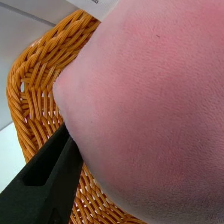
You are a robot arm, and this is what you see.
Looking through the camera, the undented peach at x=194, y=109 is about 2.5in away.
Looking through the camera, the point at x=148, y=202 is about 3.0in away.
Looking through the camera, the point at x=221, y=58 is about 2.3in away.
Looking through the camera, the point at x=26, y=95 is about 9.3in away.
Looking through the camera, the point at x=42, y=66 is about 9.1in away.
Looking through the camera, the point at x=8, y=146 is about 15.1in away.
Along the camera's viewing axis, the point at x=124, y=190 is 3.2in out.
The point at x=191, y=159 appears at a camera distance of 2.6in.
